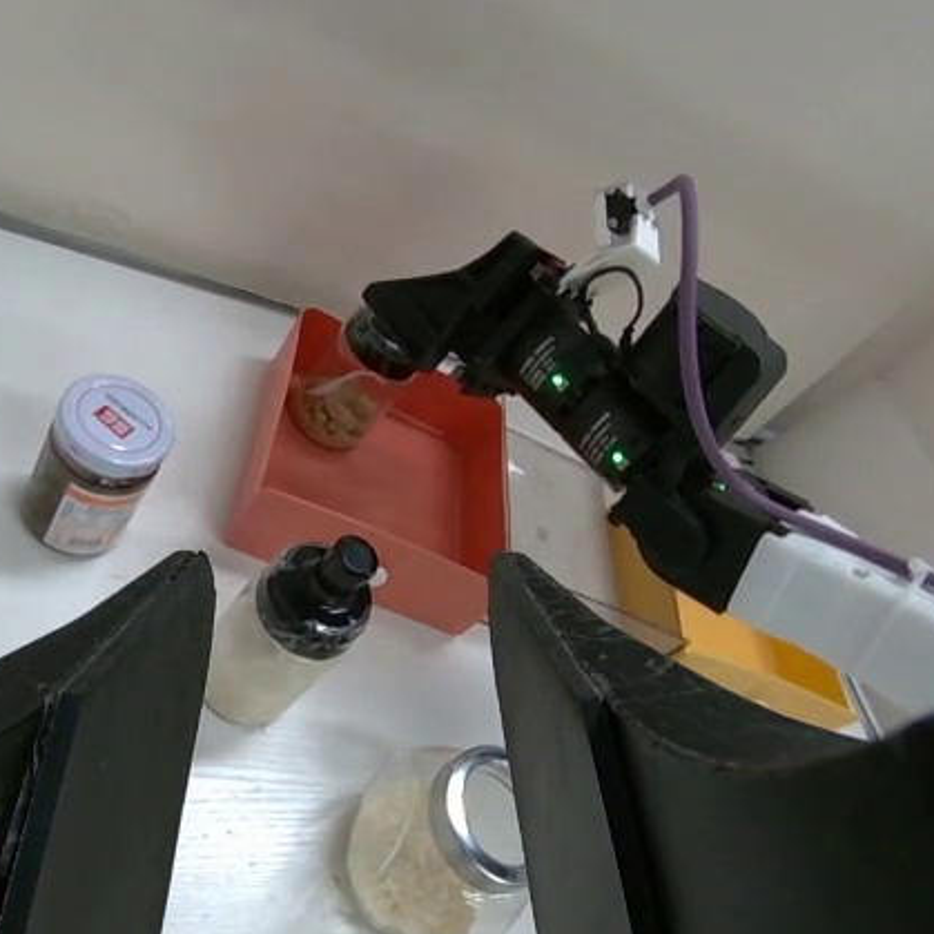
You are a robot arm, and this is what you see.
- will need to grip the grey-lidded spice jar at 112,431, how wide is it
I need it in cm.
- The grey-lidded spice jar at 112,431 is approximately 5.5 cm in width.
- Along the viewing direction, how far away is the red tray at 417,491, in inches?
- From the lens, the red tray at 417,491 is about 27.0 in away.
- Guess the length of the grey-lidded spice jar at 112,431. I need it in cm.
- The estimated length of the grey-lidded spice jar at 112,431 is 10.2 cm.
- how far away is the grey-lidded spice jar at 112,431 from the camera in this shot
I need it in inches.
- The depth of the grey-lidded spice jar at 112,431 is 17.7 in.
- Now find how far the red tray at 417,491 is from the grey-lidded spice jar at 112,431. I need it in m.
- As the crow flies, the grey-lidded spice jar at 112,431 to the red tray at 417,491 is 0.292 m.
